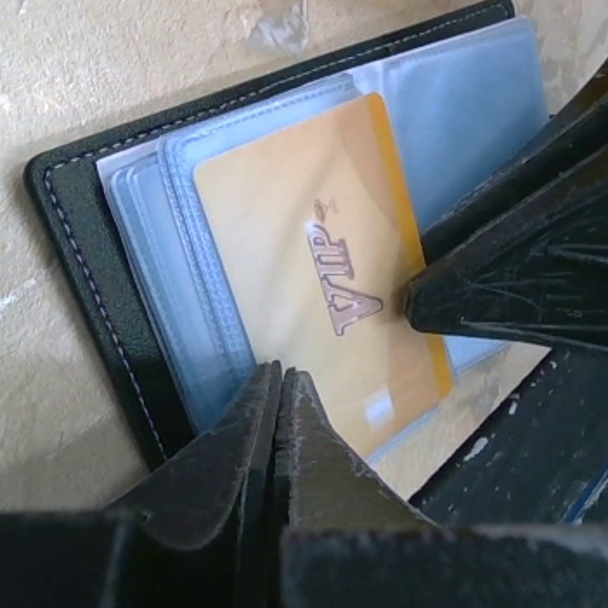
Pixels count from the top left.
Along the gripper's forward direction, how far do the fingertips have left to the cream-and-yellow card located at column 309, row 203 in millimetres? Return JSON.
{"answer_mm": 32}

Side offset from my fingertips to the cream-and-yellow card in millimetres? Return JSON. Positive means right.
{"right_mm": 6}

